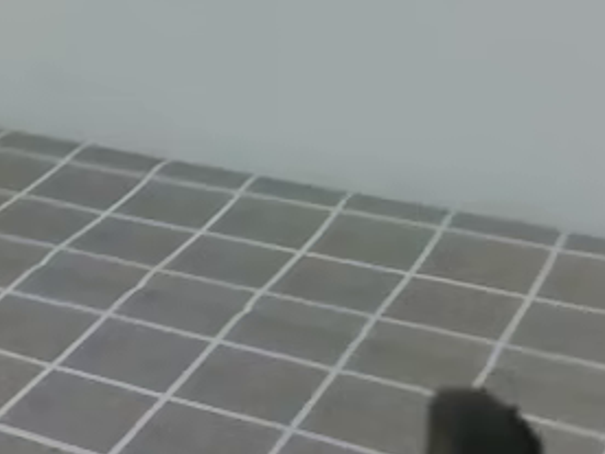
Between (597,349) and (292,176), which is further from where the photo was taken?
(292,176)

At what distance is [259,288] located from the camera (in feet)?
1.729

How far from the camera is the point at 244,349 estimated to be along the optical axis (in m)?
0.486

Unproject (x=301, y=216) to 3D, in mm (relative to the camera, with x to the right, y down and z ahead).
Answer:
(0, -5, 585)

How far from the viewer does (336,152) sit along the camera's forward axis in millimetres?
605

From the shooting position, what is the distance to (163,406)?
0.452m

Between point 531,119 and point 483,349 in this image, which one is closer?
point 483,349

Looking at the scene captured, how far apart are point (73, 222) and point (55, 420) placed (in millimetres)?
151

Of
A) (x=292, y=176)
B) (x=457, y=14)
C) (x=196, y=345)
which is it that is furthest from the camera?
(x=292, y=176)

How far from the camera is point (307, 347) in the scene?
0.488m

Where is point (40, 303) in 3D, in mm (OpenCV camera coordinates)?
(-102, 30, 514)

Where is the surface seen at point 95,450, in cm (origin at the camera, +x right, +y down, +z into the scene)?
(-6.7, 7.3, 42.9)

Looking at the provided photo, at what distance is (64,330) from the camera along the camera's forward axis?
1.629 ft

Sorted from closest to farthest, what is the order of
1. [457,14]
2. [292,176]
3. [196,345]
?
[196,345] → [457,14] → [292,176]

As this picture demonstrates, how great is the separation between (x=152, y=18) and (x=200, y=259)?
13.0 centimetres

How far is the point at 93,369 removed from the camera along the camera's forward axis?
47.1 centimetres

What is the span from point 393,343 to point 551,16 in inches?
5.86

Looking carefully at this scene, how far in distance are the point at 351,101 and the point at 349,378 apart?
16.1 cm

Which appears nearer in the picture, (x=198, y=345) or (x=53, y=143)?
(x=198, y=345)

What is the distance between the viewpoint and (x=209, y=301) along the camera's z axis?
1.697ft

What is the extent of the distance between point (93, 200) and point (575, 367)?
0.231 meters

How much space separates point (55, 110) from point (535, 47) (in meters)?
0.243

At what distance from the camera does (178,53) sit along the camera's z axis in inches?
24.16
